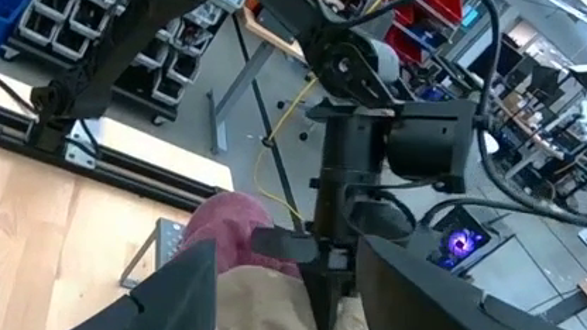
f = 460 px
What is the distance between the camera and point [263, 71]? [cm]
415.2 cm
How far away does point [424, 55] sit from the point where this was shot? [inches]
217.9 in
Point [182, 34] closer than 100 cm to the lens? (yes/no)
No
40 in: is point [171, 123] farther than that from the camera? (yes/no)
Yes
